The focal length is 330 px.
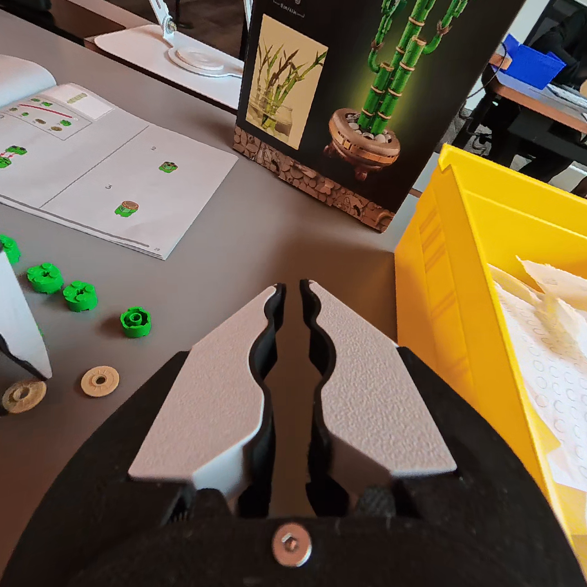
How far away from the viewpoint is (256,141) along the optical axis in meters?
0.355

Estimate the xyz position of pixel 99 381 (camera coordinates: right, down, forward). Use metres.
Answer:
(-0.105, 0.049, 0.176)

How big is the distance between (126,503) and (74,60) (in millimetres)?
509

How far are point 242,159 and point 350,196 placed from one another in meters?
0.125

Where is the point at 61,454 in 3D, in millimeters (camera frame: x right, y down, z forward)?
(-109, 76, 151)

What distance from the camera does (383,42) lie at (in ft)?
0.858

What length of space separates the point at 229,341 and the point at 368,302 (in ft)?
0.645

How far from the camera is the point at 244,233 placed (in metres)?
0.289

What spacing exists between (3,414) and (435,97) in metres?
0.339

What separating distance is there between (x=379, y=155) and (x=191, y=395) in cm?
28.9

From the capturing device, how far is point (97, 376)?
17.5 cm

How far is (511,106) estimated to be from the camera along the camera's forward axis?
150.2 centimetres

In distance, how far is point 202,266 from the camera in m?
0.251

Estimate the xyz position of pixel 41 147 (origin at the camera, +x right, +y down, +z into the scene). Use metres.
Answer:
(-0.208, -0.118, 0.283)

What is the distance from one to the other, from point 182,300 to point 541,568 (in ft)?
0.708

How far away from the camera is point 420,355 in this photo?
0.677 ft

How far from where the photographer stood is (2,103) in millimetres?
304

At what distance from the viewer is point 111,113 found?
34.8cm
